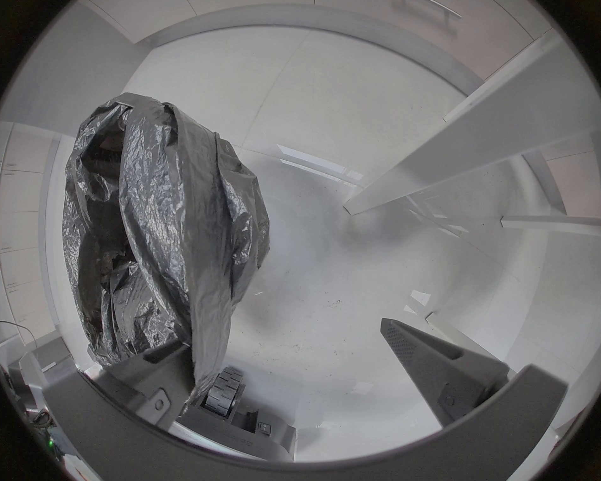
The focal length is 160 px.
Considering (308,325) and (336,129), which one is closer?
(336,129)

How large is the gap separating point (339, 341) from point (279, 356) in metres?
0.147

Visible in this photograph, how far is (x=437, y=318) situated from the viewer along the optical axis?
307 mm

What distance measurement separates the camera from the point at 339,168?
29.3 centimetres

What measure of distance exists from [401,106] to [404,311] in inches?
18.38

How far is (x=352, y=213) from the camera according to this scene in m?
0.290

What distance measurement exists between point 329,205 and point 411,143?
23.4cm

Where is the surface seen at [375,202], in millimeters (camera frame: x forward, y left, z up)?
(170, -83, 43)

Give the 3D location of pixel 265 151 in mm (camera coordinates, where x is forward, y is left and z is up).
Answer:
(296, 70, 176)

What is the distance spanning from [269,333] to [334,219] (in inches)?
11.15

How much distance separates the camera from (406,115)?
0.892 ft

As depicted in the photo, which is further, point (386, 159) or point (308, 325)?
point (308, 325)

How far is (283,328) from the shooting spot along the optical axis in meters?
0.330

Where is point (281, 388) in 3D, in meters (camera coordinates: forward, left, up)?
(0.349, 0.052, -0.400)

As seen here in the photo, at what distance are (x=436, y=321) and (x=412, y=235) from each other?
23.3cm

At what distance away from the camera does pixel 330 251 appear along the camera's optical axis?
1.017 ft

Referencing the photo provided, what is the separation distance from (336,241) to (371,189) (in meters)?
0.159

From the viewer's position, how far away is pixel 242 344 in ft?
1.119

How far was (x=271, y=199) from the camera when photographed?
0.306 m

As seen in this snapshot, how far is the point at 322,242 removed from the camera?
0.309 m
